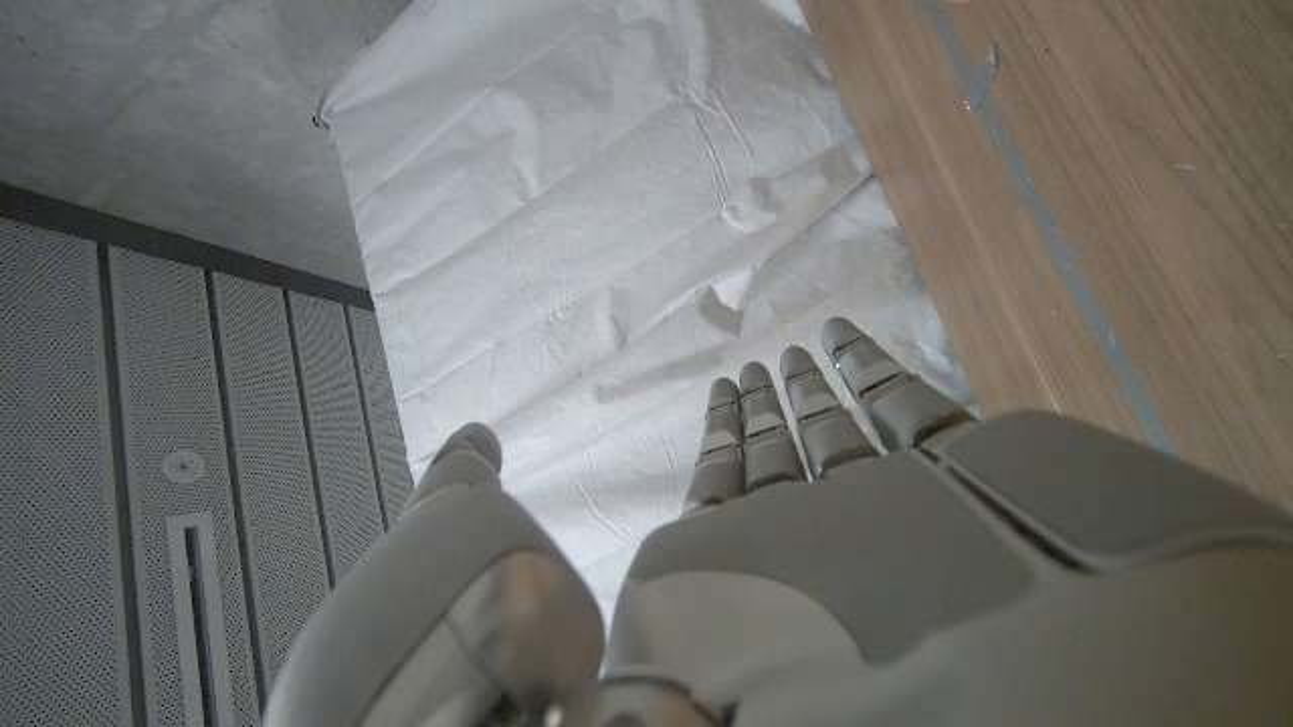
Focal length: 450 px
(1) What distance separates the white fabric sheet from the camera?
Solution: The white fabric sheet lies at roughly 28.9 inches from the camera.
